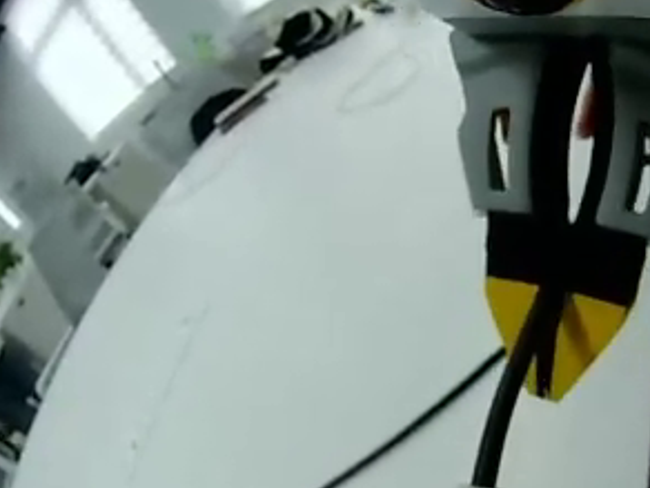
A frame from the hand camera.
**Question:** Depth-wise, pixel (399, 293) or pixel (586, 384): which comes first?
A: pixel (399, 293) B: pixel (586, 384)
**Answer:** B

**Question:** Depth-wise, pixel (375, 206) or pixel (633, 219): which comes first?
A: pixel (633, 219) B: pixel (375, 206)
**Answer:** A

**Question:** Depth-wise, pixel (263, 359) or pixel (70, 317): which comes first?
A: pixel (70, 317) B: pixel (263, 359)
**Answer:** B

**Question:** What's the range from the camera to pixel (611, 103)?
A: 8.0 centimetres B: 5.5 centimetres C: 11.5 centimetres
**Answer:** C

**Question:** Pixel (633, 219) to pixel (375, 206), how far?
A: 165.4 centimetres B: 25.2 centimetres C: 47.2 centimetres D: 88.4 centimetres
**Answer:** C

